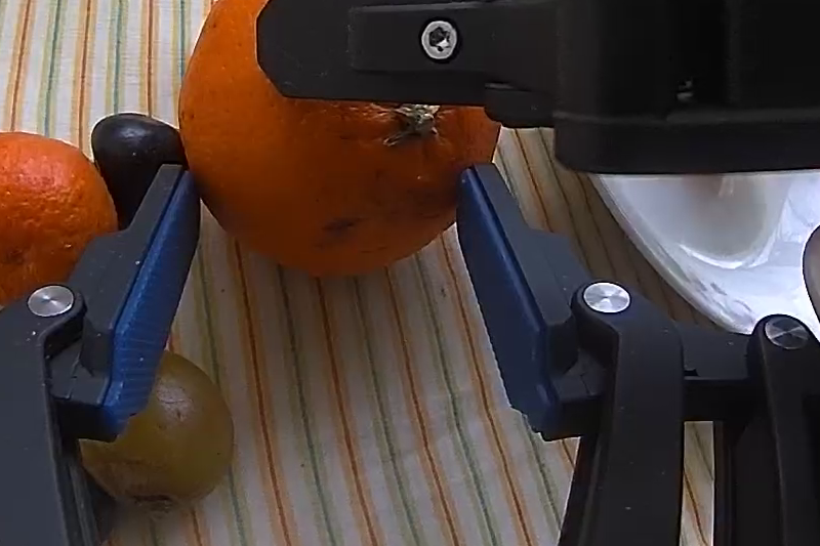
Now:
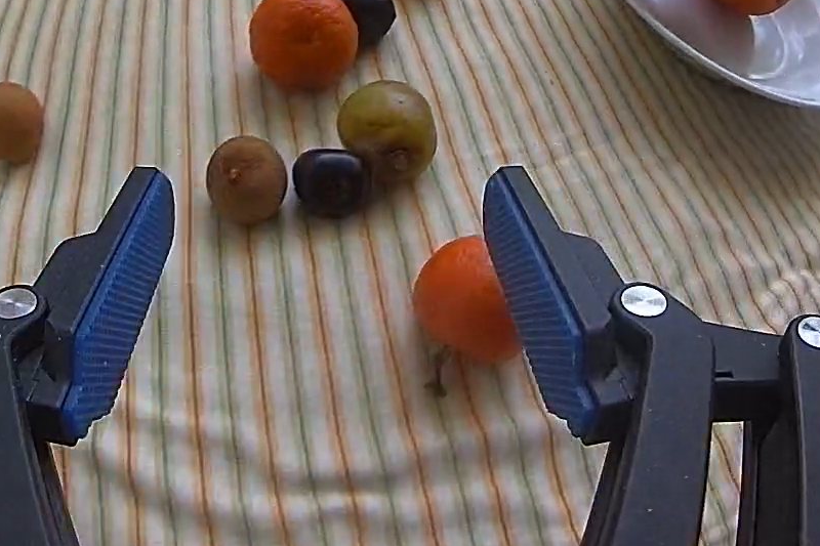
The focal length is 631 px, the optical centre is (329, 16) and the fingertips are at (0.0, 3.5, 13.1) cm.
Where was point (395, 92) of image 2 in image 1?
[168, 390]
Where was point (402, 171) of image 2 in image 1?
[160, 512]
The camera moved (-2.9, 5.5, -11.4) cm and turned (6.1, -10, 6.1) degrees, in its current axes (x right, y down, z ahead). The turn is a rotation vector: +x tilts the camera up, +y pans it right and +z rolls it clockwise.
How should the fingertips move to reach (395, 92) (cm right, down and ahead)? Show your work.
Same point in image 1: (168, 390)
Lens distortion: too large to triangulate
Depth by eye ~ 20.5 cm
Right of the camera = (x - centre x) * depth / focal length = (395 - 329) * 20.5 / 631 = 2.1 cm
Down from the camera = (y - centre y) * depth / focal length = (92 - 16) * 20.5 / 631 = 2.5 cm
From the fingertips = (right, down, depth) - fingertips = (2.1, 2.5, 20.5) - (0.0, 3.5, 13.1) = (2.1, -1.0, 7.4) cm
Between the fingers? no
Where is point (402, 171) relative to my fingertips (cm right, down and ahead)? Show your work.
Same point in image 1: (160, 512)
Lens distortion: too large to triangulate
Depth by eye ~ 19.4 cm
Right of the camera = (x - centre x) * depth / focal length = (402 - 329) * 19.4 / 631 = 2.2 cm
Down from the camera = (y - centre y) * depth / focal length = (171 - 16) * 19.4 / 631 = 4.8 cm
From the fingertips = (right, down, depth) - fingertips = (2.2, 4.8, 19.4) - (0.0, 3.5, 13.1) = (2.2, 1.3, 6.3) cm
Between the fingers? no
